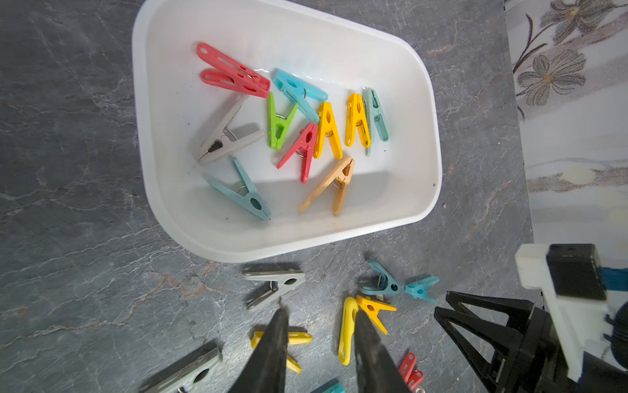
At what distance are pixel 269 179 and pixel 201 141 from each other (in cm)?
6.2

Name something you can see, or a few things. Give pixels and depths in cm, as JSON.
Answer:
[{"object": "white storage box", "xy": [145, 142], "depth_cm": 11.4}, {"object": "yellow clothespin", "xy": [347, 333], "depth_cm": 7.6}]

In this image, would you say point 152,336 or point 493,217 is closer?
point 152,336

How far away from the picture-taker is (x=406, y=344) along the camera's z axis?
275 millimetres

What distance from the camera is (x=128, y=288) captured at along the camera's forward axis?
0.155 m

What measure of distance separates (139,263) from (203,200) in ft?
0.196

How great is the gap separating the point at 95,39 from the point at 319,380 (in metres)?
0.324

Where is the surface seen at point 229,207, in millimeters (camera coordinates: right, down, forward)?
(-75, 10, 185)

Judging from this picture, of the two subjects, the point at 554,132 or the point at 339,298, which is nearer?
the point at 339,298

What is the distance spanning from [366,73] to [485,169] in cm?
29.5

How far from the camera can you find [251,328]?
19.1 centimetres

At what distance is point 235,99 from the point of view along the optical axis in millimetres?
193

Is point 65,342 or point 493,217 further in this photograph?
point 493,217

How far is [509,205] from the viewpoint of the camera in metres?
0.414

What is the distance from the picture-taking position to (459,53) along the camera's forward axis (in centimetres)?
36.9

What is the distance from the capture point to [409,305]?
281mm

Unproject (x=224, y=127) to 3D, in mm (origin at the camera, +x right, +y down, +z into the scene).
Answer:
(-78, -51, 181)

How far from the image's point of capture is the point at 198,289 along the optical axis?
17.5cm
